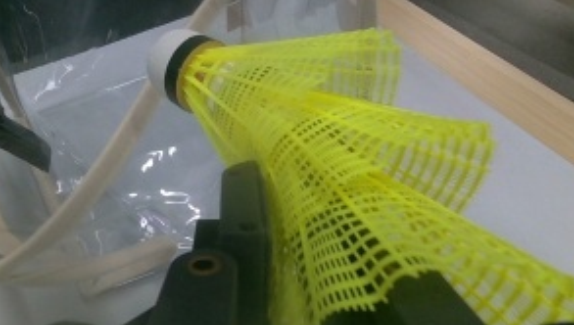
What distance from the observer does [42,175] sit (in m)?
0.321

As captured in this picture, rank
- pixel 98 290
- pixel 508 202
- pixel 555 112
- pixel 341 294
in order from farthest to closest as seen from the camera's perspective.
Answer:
1. pixel 555 112
2. pixel 508 202
3. pixel 98 290
4. pixel 341 294

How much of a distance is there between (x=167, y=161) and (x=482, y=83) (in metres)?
0.347

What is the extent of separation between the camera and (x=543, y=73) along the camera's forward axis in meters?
1.589

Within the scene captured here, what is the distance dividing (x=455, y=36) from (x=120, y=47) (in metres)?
0.392

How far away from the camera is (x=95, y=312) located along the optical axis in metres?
0.270

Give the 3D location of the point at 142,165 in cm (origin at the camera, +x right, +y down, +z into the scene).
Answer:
(-12.3, 0.2, 34.9)

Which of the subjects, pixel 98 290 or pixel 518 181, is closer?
pixel 98 290

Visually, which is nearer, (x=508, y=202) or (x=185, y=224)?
(x=185, y=224)

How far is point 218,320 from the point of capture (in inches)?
2.18

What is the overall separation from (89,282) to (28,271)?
11.5 cm

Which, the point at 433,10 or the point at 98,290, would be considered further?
the point at 433,10

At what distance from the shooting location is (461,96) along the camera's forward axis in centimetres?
43.4

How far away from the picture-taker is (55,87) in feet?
1.321

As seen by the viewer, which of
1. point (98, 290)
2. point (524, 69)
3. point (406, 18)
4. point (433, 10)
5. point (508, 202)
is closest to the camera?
point (98, 290)

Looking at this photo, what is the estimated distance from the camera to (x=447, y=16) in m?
1.786

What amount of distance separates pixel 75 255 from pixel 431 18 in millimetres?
492

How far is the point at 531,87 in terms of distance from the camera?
0.484m

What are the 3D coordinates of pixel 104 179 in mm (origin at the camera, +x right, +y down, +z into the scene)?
(-72, 7, 160)

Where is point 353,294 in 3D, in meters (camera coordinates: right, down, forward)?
(0.010, 0.021, 0.067)

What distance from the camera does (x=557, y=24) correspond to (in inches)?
69.65

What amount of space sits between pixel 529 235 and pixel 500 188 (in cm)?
4.3

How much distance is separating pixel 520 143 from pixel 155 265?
32.7 cm
